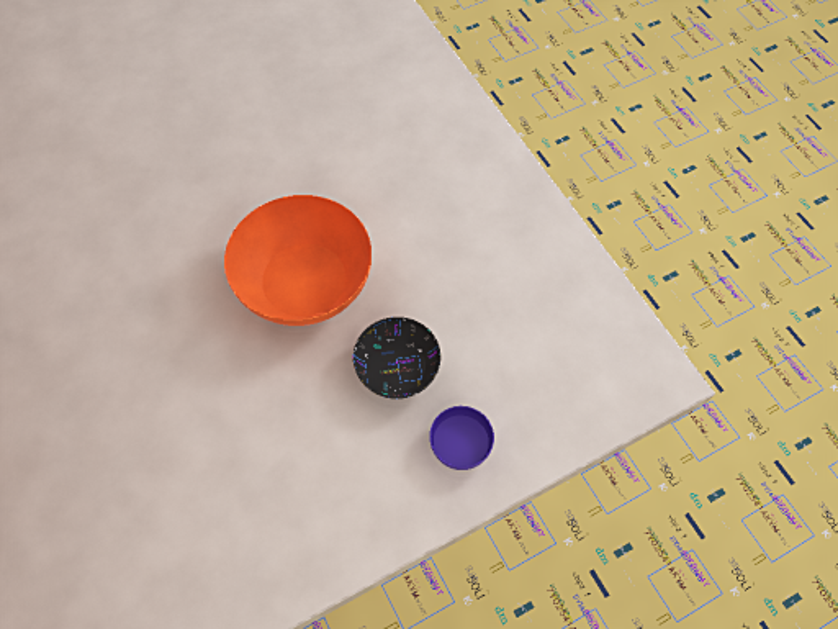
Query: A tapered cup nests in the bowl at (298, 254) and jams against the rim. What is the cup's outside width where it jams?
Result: ~158 mm
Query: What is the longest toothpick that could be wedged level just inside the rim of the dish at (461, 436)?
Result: ~63 mm
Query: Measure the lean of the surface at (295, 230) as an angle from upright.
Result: ~44 deg
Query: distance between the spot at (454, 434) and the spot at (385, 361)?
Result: ~111 mm
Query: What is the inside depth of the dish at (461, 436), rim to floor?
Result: ~17 mm
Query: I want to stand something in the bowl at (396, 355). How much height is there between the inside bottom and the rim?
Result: ~26 mm
